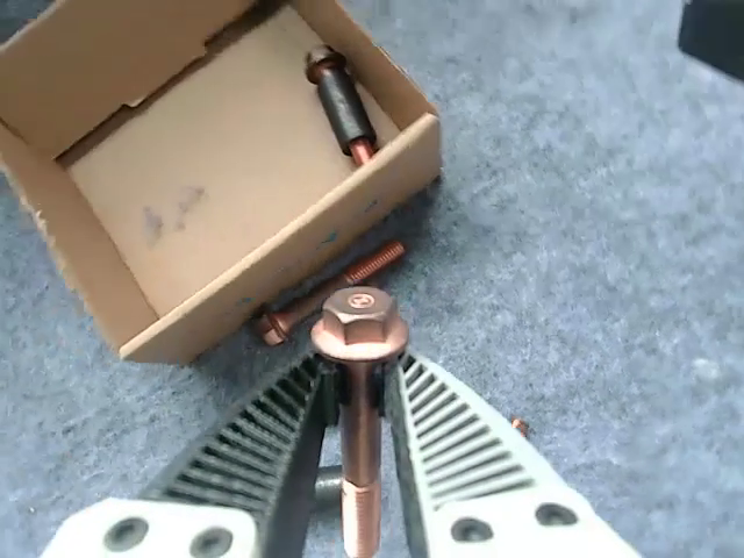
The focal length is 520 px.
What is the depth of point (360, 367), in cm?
11.4
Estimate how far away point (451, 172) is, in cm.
24.5
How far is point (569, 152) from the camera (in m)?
0.238
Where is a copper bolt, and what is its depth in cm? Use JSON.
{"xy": [359, 324], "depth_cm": 11.2}
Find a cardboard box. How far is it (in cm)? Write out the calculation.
Location: (291, 260)
Endpoints: (45, 236), (352, 19)
Apparent size = sqrt((352 - 45)^2 + (236 - 19)^2) = 376 px
Real size: about 15.3 cm
Distance = focal length * real size / apparent size = 520 * 15.3 / 376 = 21.2 cm
